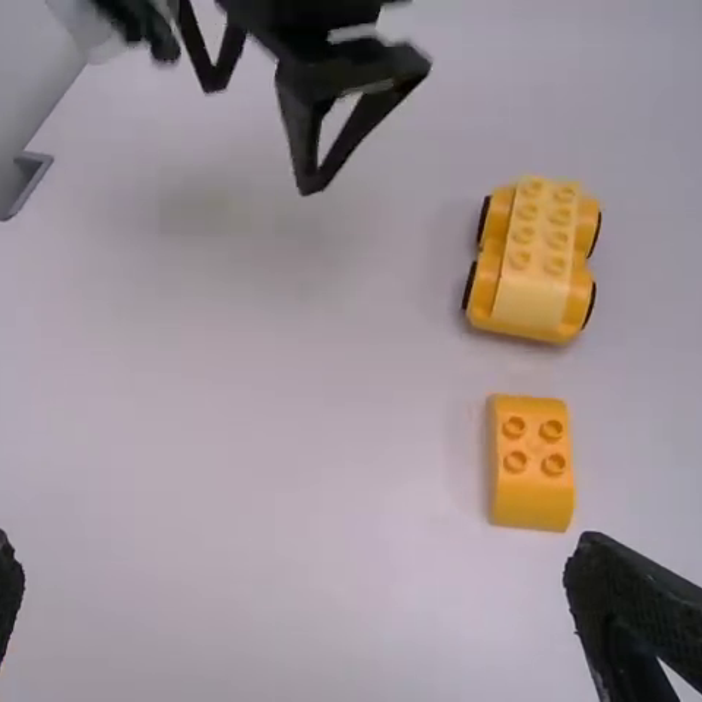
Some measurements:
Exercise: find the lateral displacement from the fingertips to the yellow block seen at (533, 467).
right by 4.2 inches
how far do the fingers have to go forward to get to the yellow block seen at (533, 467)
5.1 inches
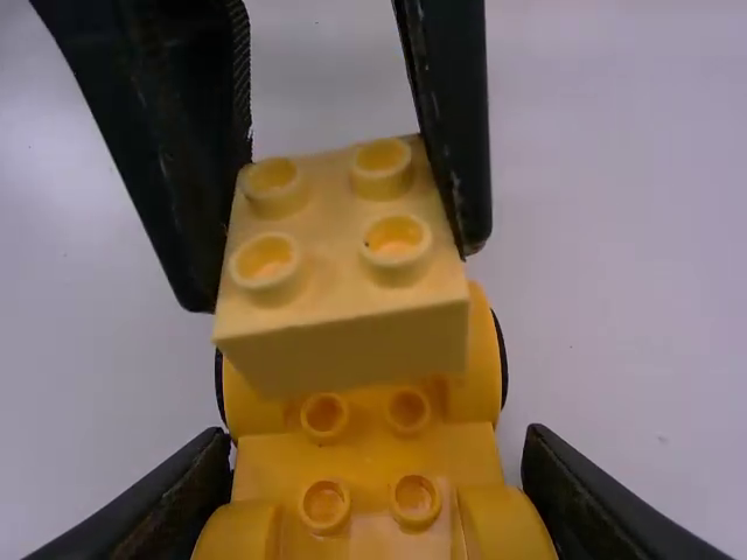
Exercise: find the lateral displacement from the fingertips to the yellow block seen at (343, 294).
left by 0.2 inches
